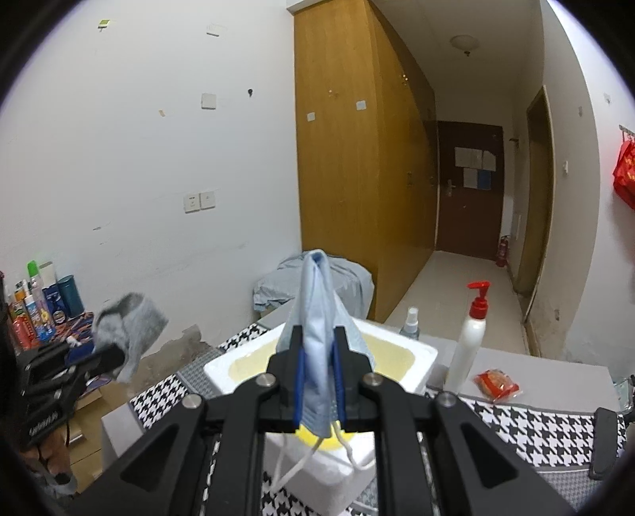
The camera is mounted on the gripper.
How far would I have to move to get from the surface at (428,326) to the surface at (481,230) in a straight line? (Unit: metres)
About 2.3 meters.

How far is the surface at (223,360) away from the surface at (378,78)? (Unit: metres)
About 1.6 meters.

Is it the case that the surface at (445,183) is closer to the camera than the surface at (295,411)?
No.

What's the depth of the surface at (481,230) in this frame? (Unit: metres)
About 3.0 meters.

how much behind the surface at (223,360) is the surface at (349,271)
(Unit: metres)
About 1.2 meters.

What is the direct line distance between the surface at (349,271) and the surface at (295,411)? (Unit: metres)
About 1.4 meters.

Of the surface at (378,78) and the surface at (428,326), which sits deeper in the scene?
The surface at (428,326).

